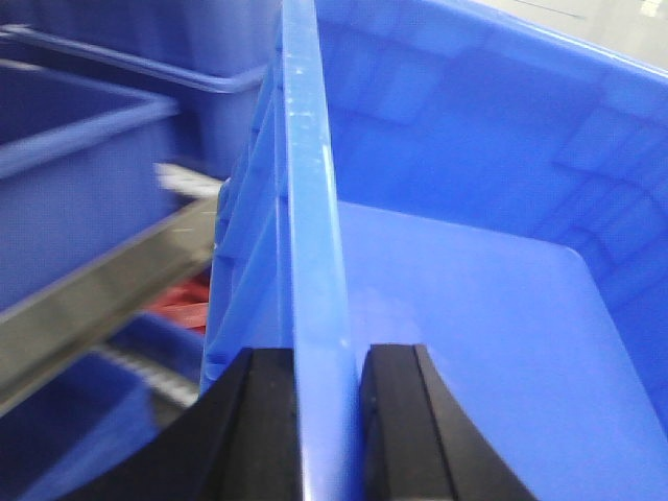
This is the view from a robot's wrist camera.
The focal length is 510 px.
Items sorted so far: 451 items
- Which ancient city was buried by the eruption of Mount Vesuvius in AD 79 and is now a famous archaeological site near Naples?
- The city was Pompeii.
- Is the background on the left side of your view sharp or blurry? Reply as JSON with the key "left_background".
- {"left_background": "blurry"}
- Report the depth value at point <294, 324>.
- 0.110 m.
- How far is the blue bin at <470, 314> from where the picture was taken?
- 0.362 m.
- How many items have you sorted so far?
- 451 items
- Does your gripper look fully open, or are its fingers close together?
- Fingers close together
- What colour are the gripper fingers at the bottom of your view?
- Black
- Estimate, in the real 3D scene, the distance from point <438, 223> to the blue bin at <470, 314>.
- 0.085 m.
